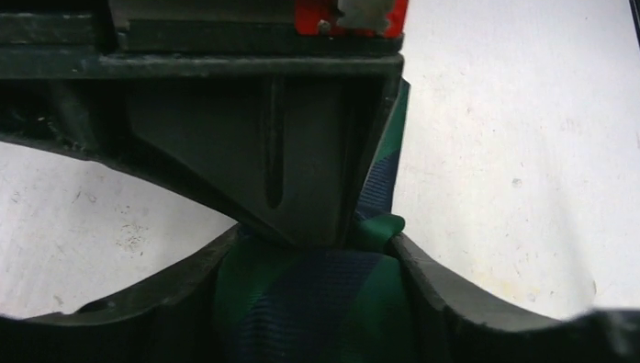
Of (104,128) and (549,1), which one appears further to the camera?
(549,1)

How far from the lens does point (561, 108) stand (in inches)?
8.28

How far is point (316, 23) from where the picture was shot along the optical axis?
0.067 metres

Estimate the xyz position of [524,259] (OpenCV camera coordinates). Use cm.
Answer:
(9.0, 3.4, 17.1)

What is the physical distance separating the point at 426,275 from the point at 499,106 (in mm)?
142

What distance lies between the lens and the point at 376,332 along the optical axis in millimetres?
101

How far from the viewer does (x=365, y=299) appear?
10.3 centimetres

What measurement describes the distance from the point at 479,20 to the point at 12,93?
225 mm

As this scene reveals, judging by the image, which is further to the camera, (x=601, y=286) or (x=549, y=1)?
(x=549, y=1)

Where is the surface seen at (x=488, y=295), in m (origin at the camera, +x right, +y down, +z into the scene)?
(0.036, 0.024, 0.083)

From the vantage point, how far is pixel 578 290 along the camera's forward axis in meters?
0.169

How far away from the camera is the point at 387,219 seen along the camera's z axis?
0.136 metres

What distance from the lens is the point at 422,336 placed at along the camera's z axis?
0.282 ft

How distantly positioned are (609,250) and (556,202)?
1.27 inches

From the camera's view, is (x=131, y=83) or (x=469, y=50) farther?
(x=469, y=50)

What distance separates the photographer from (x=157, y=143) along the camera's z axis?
8.9 centimetres

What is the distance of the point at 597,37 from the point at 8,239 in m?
0.316
